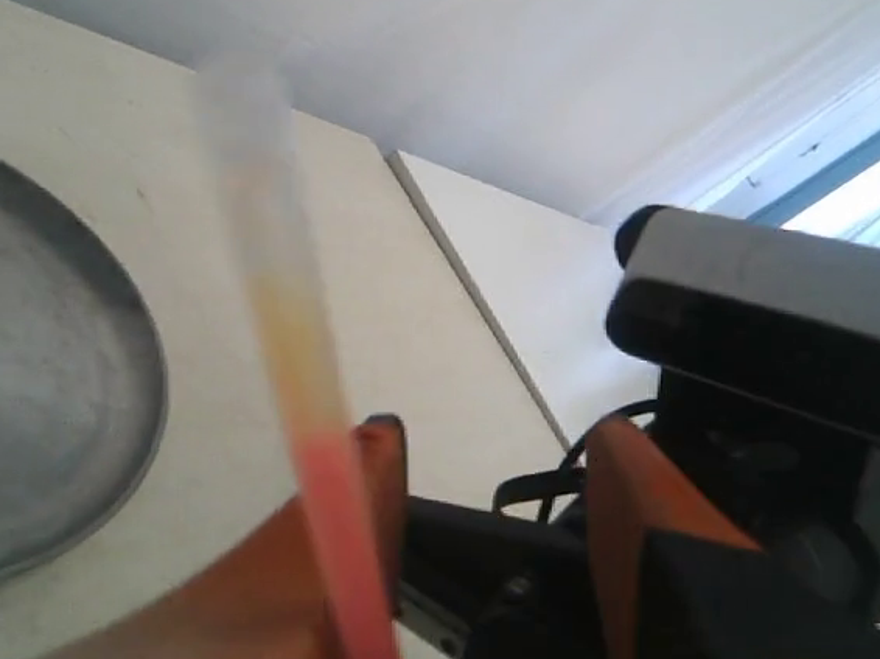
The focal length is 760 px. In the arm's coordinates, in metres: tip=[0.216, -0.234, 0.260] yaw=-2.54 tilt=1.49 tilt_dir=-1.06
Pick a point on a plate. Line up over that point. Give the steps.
Plate: pixel (61, 392)
Spot straight below the gripper: below the image
Error right in the image ≈ -0.027 m
Error up in the image ≈ 0.228 m
Image right, in the arm's axes = (cos(yaw), sin(yaw)) = (cos(-2.54), sin(-2.54)) = (-0.824, -0.566)
Image up, in the arm's axes = (-sin(yaw), cos(yaw)) = (0.566, -0.824)
Move = error right × image right + error up × image up = -0.027 × (-0.824, -0.566) + 0.228 × (0.566, -0.824) = (0.151, -0.173) m
Target = tip + move = (0.216, -0.234) + (0.151, -0.173) = (0.367, -0.407) m
Distance to move = √(0.151² + (-0.173)²) = 0.230 m
Lined up before the move (within 0.02 m)? 0.230 ≥ 0.02, so no
